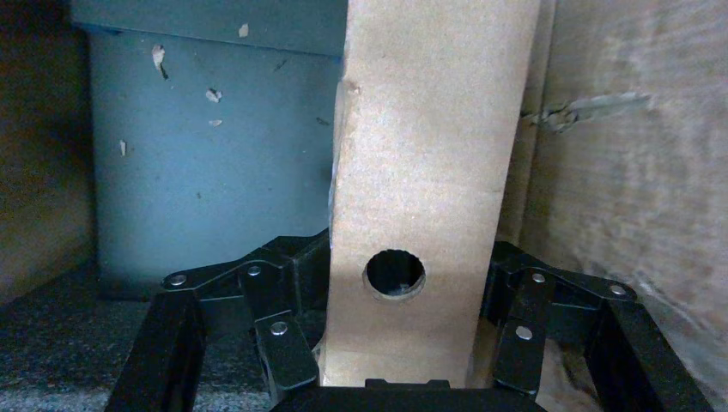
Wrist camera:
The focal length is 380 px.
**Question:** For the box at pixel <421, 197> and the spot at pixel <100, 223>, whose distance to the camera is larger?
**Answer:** the spot at pixel <100, 223>

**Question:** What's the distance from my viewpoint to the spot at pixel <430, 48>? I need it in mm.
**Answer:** approx. 110 mm

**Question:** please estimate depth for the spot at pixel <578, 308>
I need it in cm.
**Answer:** approx. 11 cm

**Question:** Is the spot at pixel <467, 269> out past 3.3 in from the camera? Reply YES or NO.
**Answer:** YES

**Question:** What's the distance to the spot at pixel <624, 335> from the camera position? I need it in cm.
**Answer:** approx. 9 cm

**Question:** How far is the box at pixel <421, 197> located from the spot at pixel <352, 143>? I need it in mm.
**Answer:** approx. 27 mm

